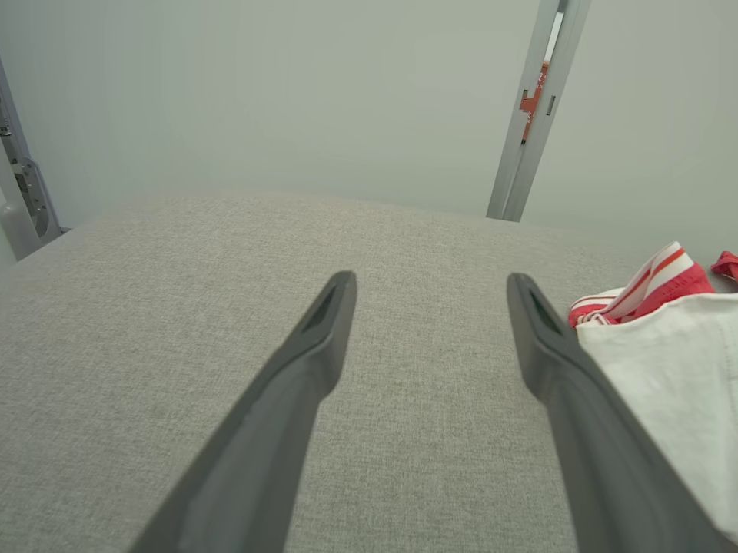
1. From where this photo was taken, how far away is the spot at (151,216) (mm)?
411 millimeters
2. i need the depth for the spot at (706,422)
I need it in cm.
16.6 centimeters
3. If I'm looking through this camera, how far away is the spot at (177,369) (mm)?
240 millimeters
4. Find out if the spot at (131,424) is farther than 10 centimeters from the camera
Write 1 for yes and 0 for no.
1
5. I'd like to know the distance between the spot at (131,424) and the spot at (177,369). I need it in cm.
3.8 centimeters
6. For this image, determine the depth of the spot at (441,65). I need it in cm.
63.4 centimeters
